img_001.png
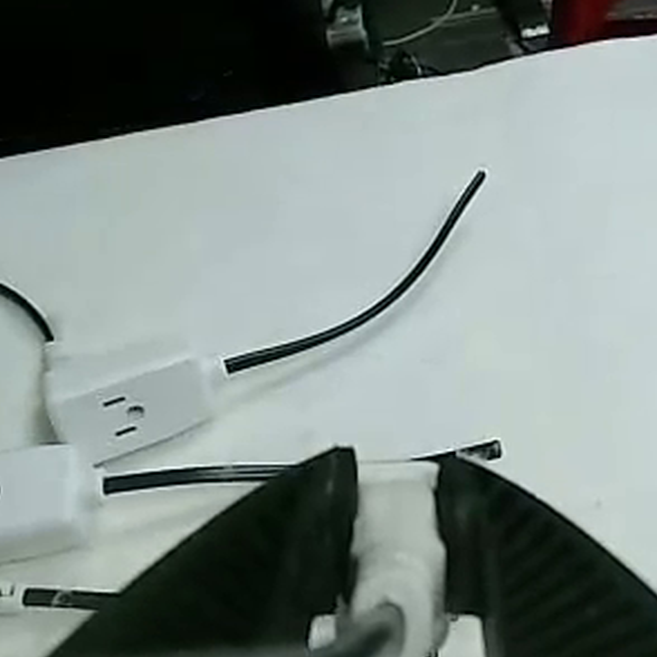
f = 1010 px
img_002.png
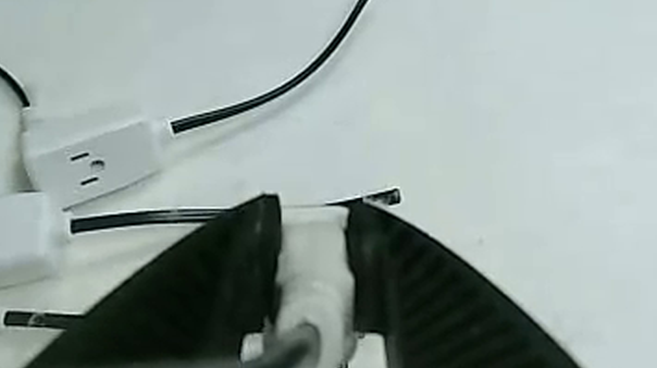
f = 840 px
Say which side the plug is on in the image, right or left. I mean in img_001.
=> left
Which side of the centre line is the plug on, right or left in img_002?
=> left
